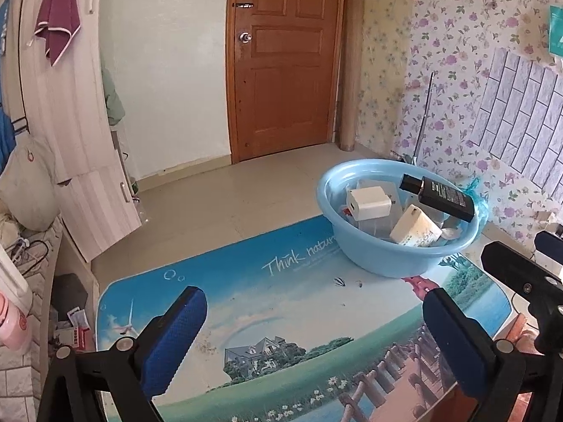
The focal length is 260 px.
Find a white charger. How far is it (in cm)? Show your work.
Location: (369, 203)
Edges: (348, 206), (390, 199)
Apparent size = √((390 − 348)² + (206 − 199)²) = 43 px
Real size ≈ 5.3 cm
Depth = focal length × real size / apparent size = 260 × 5.3 / 43 = 32.0 cm
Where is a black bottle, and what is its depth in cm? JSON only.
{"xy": [442, 197], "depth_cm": 33.3}
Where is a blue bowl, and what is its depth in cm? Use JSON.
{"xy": [395, 256], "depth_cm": 29.7}
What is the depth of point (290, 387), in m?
0.229
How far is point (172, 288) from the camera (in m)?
0.322
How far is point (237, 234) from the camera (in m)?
1.227
